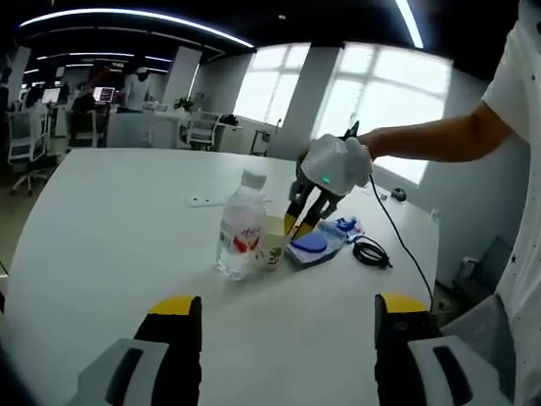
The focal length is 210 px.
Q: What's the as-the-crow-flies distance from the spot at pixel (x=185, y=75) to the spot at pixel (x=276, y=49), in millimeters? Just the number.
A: 2801
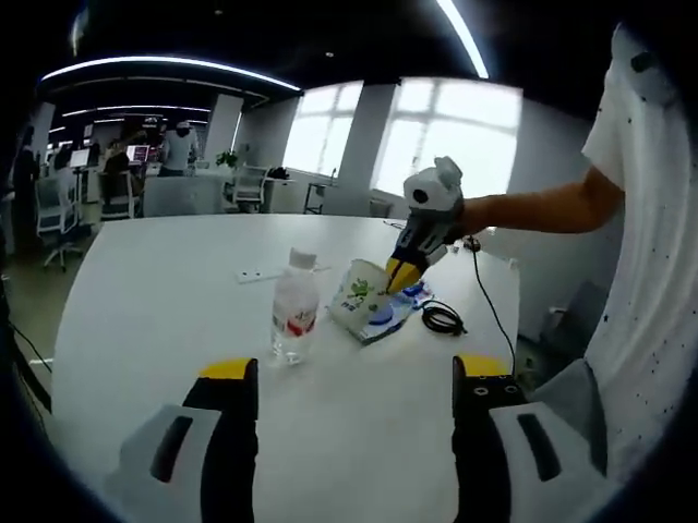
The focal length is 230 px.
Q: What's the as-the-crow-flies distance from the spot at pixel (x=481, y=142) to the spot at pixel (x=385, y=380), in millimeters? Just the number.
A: 2665
